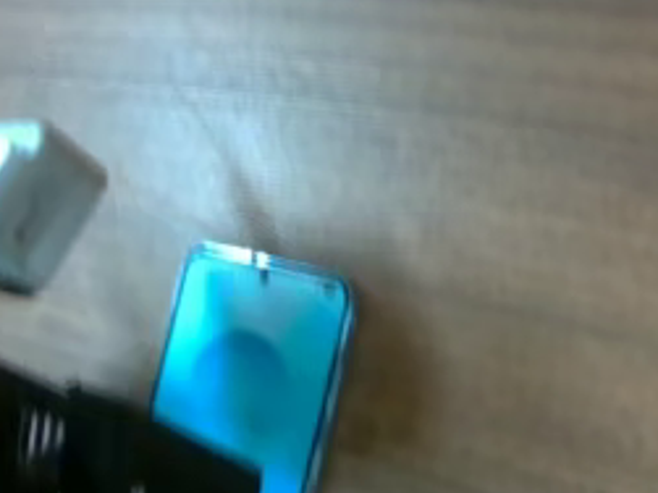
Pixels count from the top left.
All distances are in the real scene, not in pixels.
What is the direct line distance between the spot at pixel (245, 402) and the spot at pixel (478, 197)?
about 10.4 cm
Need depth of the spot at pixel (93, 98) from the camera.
about 35.0 cm
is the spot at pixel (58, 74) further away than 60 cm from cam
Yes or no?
no
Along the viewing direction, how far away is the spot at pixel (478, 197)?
about 27.5 cm
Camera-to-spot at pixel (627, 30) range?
about 26.4 cm
